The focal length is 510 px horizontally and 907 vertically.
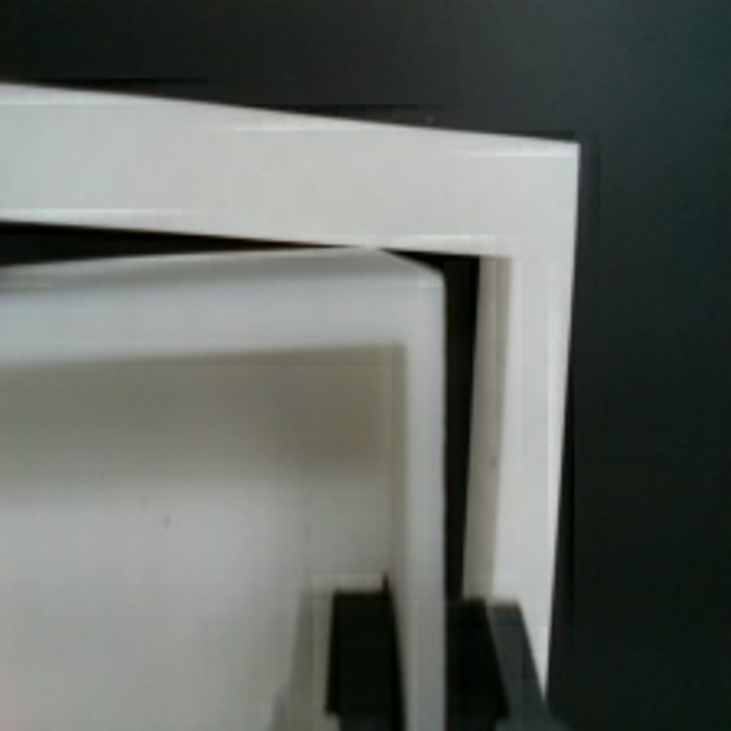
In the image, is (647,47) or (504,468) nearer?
(504,468)

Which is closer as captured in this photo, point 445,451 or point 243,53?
point 243,53

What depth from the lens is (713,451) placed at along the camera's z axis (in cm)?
20.6

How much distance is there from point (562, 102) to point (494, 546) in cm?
9.3

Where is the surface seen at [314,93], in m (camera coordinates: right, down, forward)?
(-0.019, -0.051, 0.174)

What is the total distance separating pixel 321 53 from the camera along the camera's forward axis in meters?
0.174

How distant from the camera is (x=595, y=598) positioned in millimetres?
205

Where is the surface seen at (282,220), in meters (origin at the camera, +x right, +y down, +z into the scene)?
(-0.025, -0.022, 0.147)

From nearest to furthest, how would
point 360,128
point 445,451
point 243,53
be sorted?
point 360,128, point 243,53, point 445,451

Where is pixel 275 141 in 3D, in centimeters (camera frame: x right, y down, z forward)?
(-2.7, -3.4, 14.5)

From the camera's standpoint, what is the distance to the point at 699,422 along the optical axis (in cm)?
20.4

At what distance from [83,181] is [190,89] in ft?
0.136

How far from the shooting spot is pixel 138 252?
0.170 meters

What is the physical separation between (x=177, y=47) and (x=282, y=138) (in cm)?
4.9

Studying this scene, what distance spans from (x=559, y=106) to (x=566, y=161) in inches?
1.31

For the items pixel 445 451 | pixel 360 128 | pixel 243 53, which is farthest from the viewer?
pixel 445 451

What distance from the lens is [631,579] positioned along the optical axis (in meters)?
0.206

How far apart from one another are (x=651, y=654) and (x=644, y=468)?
45mm

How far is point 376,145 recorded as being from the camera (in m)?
0.149

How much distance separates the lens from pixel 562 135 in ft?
0.614

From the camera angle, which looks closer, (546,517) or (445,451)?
(546,517)

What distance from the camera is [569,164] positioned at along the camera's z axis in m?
0.159
